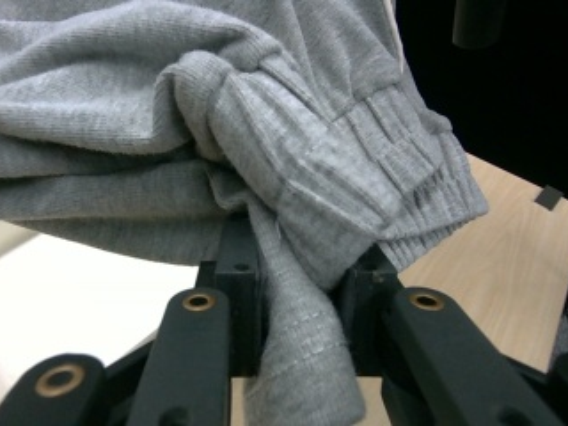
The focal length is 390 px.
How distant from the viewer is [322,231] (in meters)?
0.09

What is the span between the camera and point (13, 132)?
0.09 metres

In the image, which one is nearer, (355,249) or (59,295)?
(355,249)

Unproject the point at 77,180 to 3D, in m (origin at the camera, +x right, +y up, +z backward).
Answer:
(-0.058, 0.009, -0.105)

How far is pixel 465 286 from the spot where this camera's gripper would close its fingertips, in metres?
0.30

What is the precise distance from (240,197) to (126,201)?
0.111ft

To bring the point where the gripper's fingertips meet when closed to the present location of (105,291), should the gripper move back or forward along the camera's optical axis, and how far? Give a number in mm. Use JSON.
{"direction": "forward", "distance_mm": 176}

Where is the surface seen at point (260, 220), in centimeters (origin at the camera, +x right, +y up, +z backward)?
(-0.6, -0.2, -9.1)

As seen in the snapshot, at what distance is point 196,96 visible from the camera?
0.276 ft

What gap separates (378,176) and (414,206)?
0.60 inches

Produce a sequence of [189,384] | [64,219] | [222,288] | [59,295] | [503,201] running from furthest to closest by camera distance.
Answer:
[503,201] > [59,295] > [64,219] > [222,288] > [189,384]

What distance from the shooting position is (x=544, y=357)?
0.32 meters

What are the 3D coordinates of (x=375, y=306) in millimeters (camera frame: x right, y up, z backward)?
(19, -19, -81)

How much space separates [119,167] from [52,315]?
22.4 centimetres

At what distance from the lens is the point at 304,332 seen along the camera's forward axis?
7.7 centimetres

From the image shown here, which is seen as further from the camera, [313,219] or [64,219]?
[64,219]

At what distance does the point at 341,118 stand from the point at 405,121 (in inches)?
0.65

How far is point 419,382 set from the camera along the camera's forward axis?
60mm

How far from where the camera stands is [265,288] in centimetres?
8.5

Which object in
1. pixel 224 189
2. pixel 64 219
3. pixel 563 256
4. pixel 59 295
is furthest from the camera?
pixel 563 256

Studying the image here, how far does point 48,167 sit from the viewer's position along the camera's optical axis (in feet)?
0.32

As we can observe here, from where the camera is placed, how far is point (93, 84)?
0.306ft

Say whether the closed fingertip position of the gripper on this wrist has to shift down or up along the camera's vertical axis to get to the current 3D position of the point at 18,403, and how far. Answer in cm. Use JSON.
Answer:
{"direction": "down", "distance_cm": 1.8}

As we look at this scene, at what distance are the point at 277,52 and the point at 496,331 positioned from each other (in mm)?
331

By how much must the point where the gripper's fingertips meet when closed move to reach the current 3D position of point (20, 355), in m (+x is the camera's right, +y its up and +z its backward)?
(-0.179, -0.089, -0.131)

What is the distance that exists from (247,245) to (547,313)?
1.212 feet

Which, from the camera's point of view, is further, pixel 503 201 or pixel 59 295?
pixel 503 201
